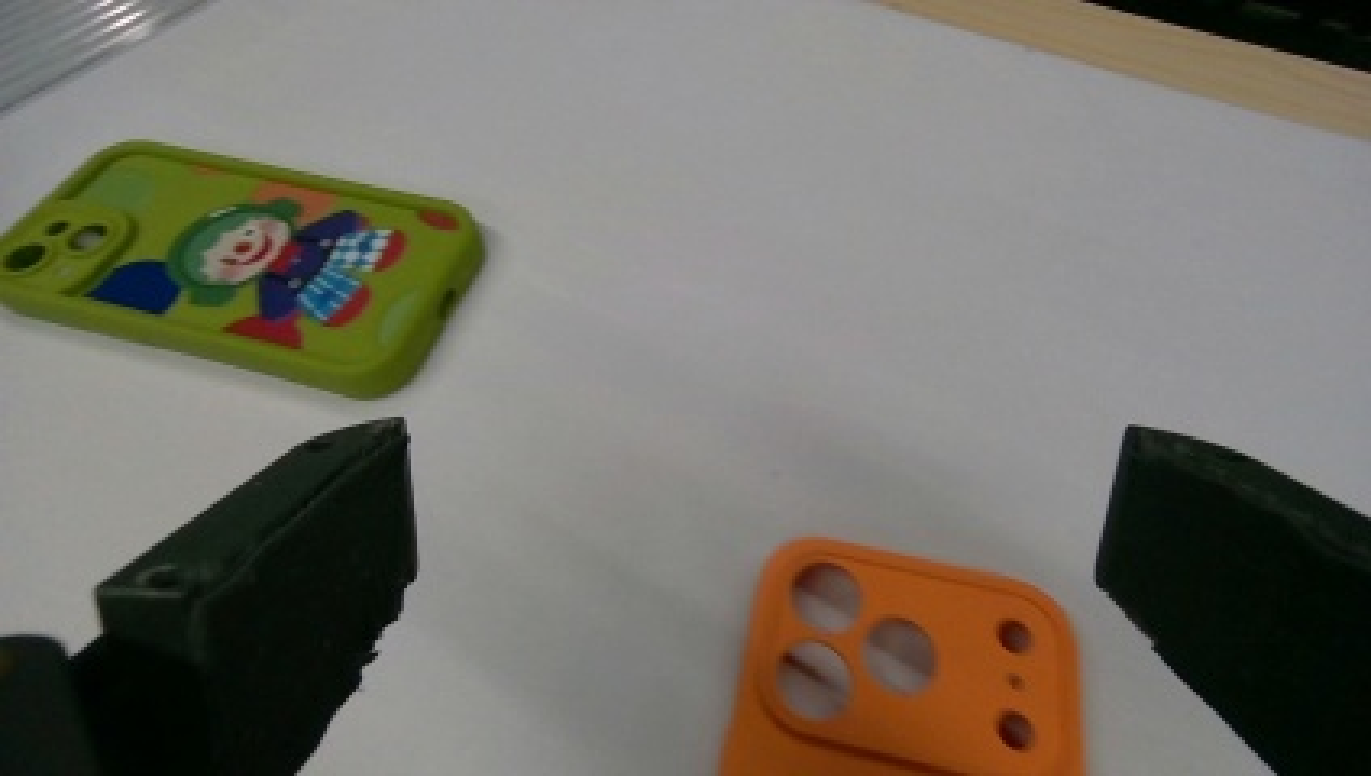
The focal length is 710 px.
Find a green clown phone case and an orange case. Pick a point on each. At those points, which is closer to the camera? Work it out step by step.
Green clown phone case: at (289, 273), depth: about 22.4 cm
Orange case: at (906, 680), depth: about 16.3 cm
Comparison: 16.3 < 22.4
Closer to the camera: orange case
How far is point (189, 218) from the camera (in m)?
0.238
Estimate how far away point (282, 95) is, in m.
0.294
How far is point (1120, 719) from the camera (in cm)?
16.0
